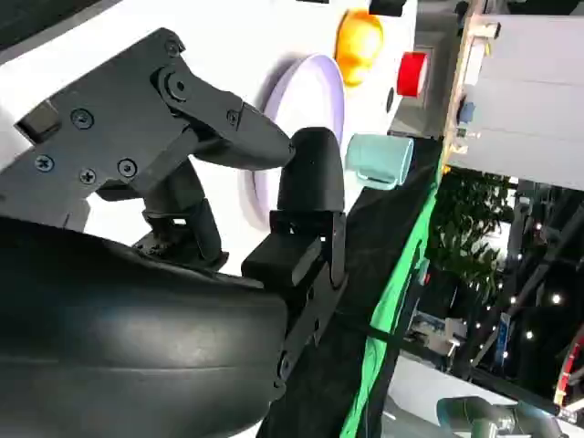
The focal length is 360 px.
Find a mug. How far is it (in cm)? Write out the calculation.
Location: (379, 160)
Endpoints: (375, 189), (381, 135)
Apparent span = sqrt((381 - 375)^2 + (189 - 135)^2) = 54 px
Actual span ≈ 8.9 cm
Depth = focal length * actual span / apparent span = 360 * 8.9 / 54 = 59.3 cm
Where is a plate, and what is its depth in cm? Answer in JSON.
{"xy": [310, 96], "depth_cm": 39.9}
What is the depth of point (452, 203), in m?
3.928
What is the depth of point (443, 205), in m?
3.979
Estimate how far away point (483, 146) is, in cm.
227.2
